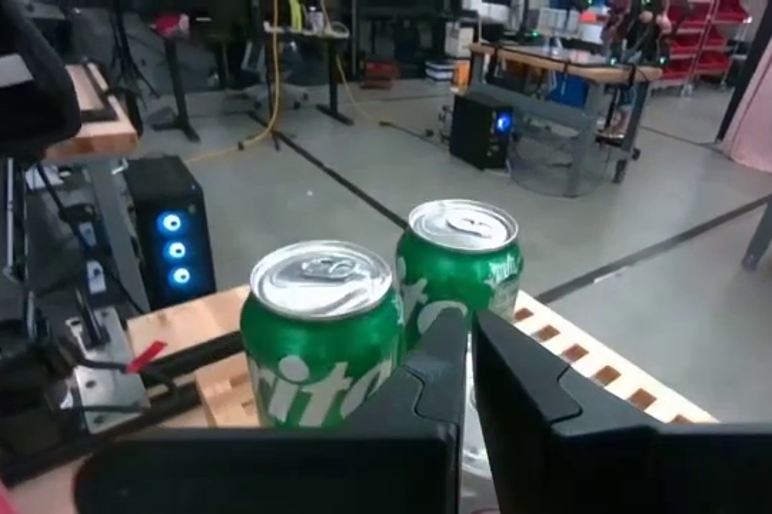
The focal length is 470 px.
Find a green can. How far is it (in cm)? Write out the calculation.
Pixel: (319, 320)
Edges: (244, 339), (402, 329)
Span in pixels = sqrt((402 - 244)^2 + (339 - 329)^2) = 158 px
True span: about 5.9 cm
Depth = focal length * true span / span in pixels = 470 * 5.9 / 158 = 17.6 cm
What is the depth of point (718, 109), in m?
5.53
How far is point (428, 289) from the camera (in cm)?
21.9
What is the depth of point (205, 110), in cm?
428.1
